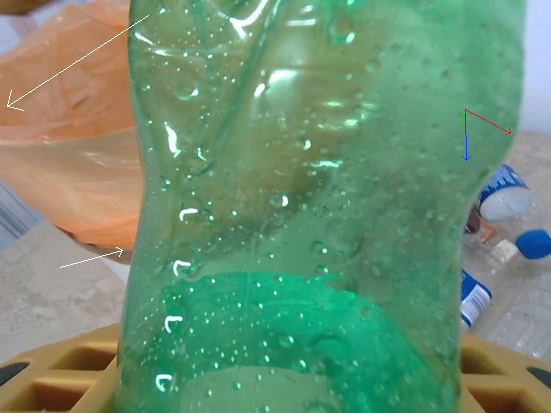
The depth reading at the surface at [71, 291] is 0.47 meters.
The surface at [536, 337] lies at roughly 0.29 meters from the camera.
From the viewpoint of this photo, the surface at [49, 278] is 0.50 meters away.
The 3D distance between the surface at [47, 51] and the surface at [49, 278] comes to 0.36 meters.
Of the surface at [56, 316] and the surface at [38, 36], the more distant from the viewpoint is the surface at [56, 316].
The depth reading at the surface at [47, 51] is 0.26 meters.
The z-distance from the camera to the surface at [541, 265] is 0.37 meters.
